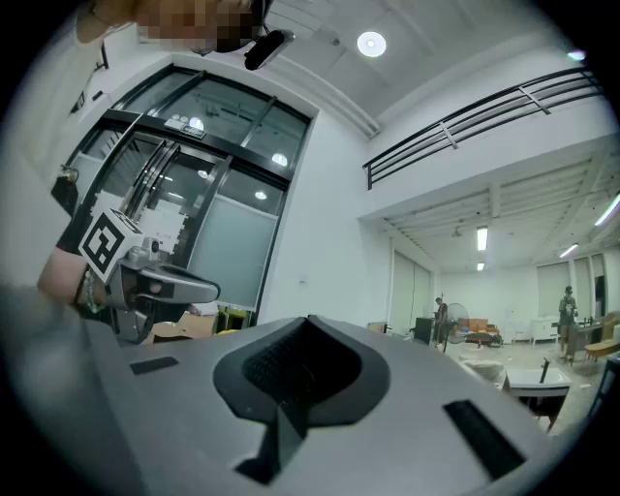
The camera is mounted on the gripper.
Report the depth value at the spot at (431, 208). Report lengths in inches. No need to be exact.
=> That's 81 inches.
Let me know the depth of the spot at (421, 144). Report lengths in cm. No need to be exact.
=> Around 179 centimetres.
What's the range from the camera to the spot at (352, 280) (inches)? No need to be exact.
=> Roughly 85 inches.
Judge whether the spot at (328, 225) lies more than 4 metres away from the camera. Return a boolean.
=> False
